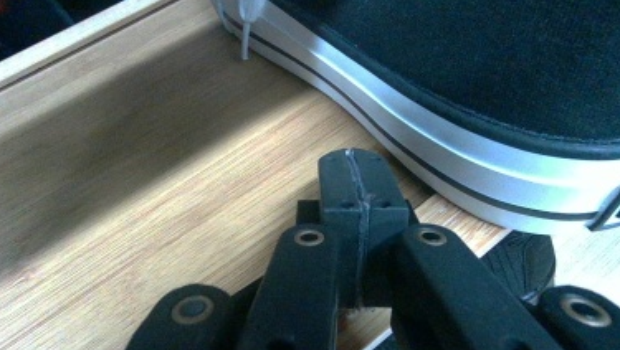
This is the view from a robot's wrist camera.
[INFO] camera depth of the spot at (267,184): 4.8 in
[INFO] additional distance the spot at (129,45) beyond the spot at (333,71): 2.3 in
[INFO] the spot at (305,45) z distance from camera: 5.3 in
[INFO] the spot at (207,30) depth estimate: 7.2 in
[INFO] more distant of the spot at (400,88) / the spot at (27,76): the spot at (27,76)
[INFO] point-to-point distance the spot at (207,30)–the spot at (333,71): 3.5 in
